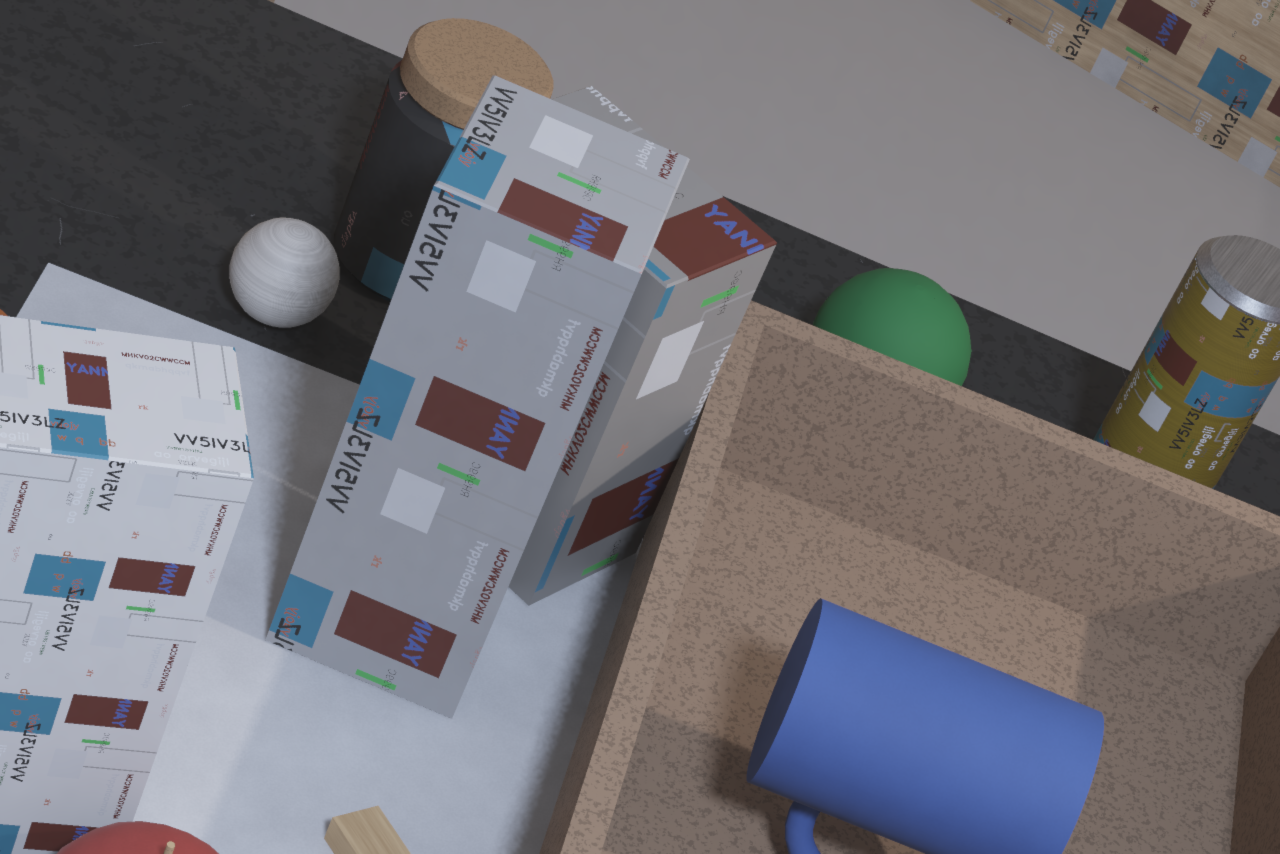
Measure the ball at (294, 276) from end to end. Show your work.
Actual span: about 4.2 cm
Edges: (232, 255), (336, 290)
Span in the image = sqrt((336 - 232)^2 + (290 - 255)^2) = 110 px
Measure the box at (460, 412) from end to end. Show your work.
Actual span: about 22.0 cm
Edges: (349, 675), (586, 114)
Span in the image = sqrt((586 - 349)^2 + (675 - 114)^2) = 609 px
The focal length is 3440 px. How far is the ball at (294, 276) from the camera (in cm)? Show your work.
Depth = focal length * actual span / span in the image = 3440 * 4.2 / 110 = 131.3 cm
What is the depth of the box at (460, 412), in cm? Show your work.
Depth = focal length * actual span / span in the image = 3440 * 22.0 / 609 = 124.3 cm
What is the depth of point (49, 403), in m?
0.973
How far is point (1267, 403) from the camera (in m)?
3.254
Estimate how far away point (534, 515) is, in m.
1.154
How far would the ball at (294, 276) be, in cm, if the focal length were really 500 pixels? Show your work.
Depth = focal length * actual span / span in the image = 500 * 4.2 / 110 = 19.1 cm
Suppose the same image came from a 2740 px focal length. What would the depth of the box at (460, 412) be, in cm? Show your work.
Depth = focal length * actual span / span in the image = 2740 * 22.0 / 609 = 99.0 cm
